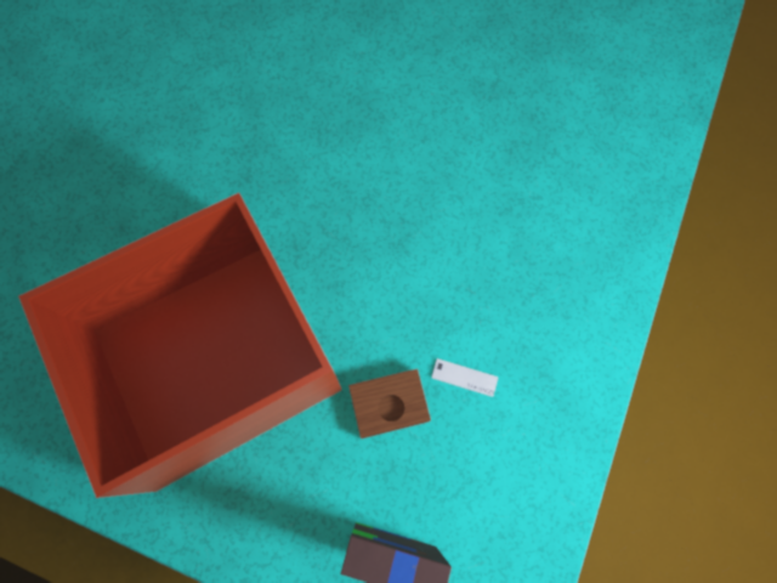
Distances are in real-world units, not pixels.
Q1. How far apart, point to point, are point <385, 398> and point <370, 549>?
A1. 17.4 cm

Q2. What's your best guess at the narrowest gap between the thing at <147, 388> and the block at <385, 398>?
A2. 0.9 cm

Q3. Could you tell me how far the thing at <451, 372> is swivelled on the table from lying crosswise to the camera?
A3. 17°

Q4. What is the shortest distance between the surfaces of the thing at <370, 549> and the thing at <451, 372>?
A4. 16.0 cm

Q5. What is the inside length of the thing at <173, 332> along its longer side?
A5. 19.9 cm

